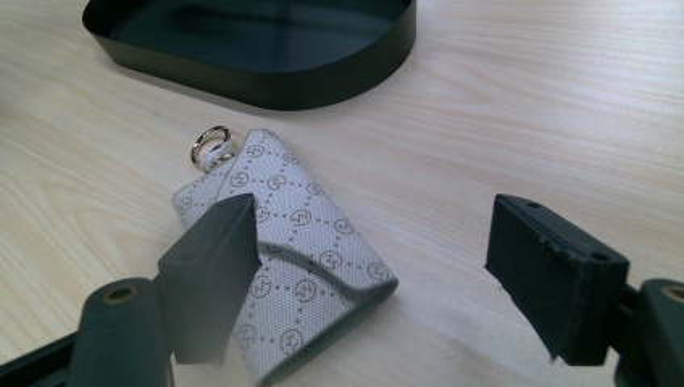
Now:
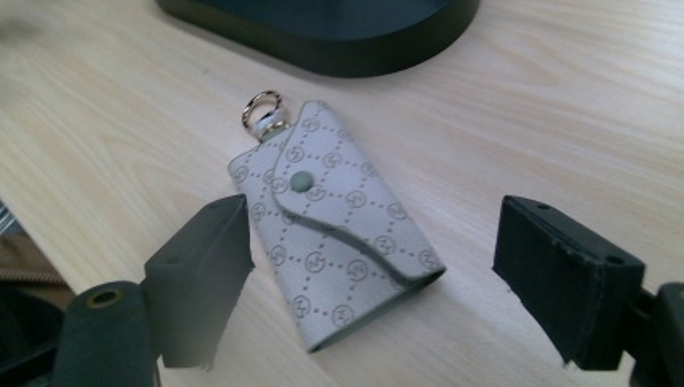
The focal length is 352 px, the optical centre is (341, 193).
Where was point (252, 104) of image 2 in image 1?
[201, 140]
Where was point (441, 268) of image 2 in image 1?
[392, 279]
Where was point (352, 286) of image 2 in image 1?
[300, 307]
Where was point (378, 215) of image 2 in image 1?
[324, 231]
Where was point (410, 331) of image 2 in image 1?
[368, 354]
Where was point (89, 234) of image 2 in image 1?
[15, 287]
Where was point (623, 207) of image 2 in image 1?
[564, 206]
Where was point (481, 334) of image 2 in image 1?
[442, 348]
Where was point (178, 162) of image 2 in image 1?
[122, 202]
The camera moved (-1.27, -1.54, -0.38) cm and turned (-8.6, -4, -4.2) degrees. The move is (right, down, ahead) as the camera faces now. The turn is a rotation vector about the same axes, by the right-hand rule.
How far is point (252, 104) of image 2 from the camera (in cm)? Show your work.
Match in image 1: (201, 140)
Lens distortion: small
Corrected for the turn = (201, 140) rotated by (8.6, 4, 4.2) degrees = (230, 77)
Parallax in y = 77 - 104 = -27 px
Pixels from centre = 77 - 193 = -116 px
Depth = (focal length * move down - pixels from centre * move ahead) / parallax = (352 * (-1.54) - (-116) * (-0.38)) / (-27) = (-542.08 - 44.08) / (-27) = -586.16 / (-27) = 21.7 cm
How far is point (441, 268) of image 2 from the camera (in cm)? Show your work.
Match in image 1: (392, 279)
Lens distortion: small
Corrected for the turn = (392, 279) rotated by (8.6, 4, 4.2) degrees = (411, 230)
Parallax in y = 230 - 268 = -38 px
Pixels from centre = 230 - 193 = 37 px
Depth = (focal length * move down - pixels from centre * move ahead) / parallax = (352 * (-1.54) - 37 * (-0.38)) / (-38) = (-542.08 - (-14.06)) / (-38) = -528.02 / (-38) = 13.9 cm
